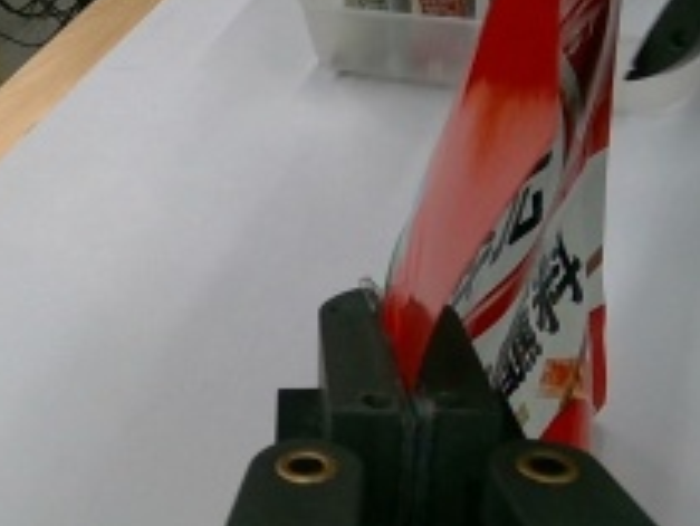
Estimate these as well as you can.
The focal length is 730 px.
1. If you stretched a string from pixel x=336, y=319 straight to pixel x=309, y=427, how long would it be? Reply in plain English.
My estimate is 32 millimeters.
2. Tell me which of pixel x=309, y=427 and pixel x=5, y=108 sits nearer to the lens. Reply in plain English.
Pixel x=309, y=427 is in front.
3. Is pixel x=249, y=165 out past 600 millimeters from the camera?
no
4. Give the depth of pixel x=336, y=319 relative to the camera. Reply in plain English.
Pixel x=336, y=319 sits about 123 millimeters away.
